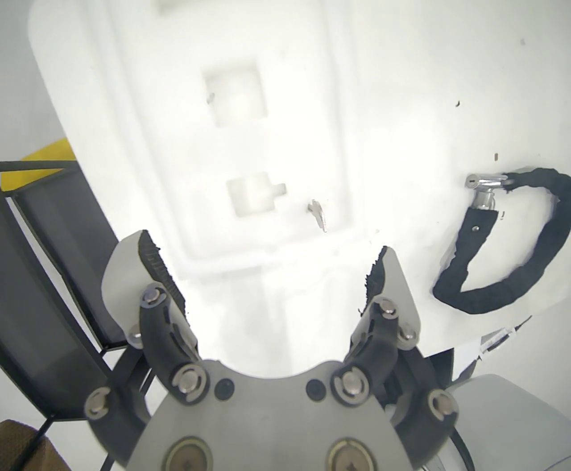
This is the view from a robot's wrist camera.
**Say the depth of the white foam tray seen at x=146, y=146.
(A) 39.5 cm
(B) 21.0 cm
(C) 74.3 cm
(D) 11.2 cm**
B

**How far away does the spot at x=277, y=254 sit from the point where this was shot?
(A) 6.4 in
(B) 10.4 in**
B

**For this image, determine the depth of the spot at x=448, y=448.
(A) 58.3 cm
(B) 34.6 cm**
B

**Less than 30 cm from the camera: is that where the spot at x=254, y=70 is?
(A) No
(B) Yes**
B

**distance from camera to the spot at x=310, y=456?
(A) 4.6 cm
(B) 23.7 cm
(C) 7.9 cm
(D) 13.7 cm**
A

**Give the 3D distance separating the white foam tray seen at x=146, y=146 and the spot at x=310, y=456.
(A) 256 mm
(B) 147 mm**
A

